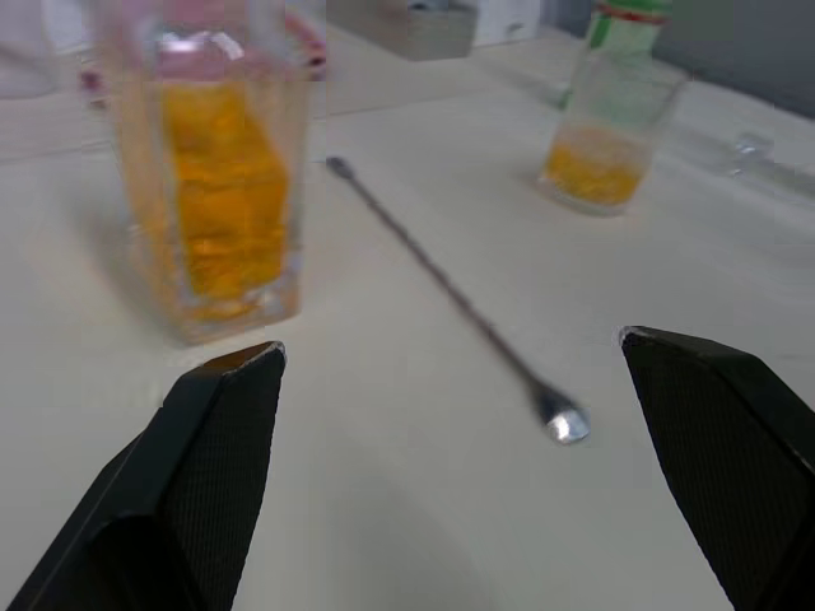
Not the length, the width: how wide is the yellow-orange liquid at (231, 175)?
1.6 inches
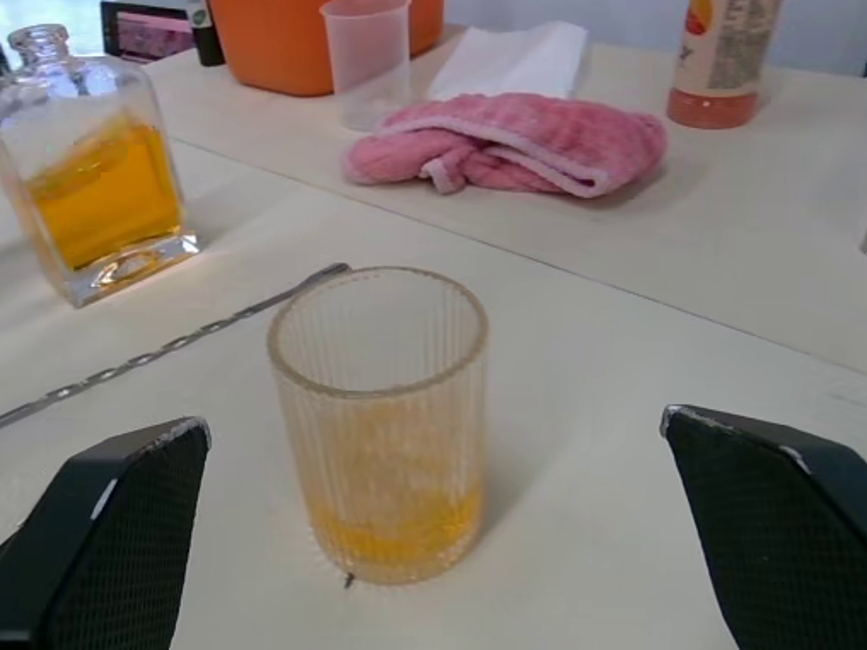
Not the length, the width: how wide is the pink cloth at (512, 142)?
2.6 inches
